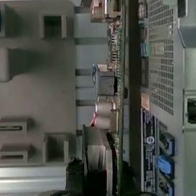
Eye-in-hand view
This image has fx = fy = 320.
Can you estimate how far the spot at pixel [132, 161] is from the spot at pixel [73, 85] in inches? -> 4.8
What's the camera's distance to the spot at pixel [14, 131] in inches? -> 15.9
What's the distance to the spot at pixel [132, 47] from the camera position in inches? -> 15.4
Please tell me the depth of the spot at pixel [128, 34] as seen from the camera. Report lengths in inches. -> 15.3
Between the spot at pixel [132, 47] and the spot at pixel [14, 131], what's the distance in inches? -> 7.2
